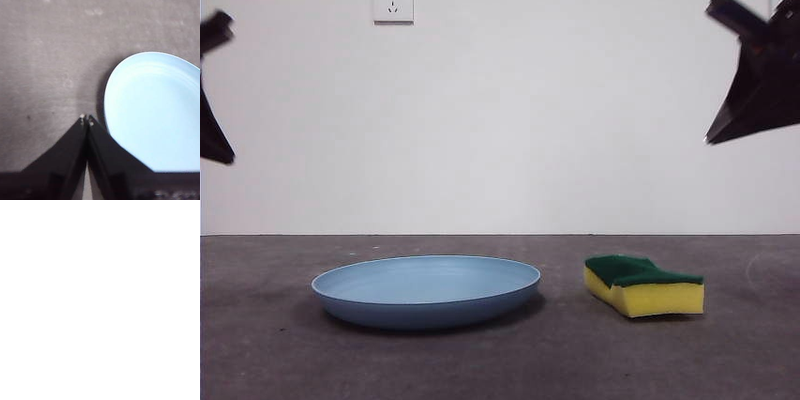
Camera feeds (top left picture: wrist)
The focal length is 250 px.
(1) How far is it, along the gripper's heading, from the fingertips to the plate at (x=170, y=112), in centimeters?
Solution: 19.1
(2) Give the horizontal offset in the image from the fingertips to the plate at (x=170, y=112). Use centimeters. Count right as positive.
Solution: 11.6
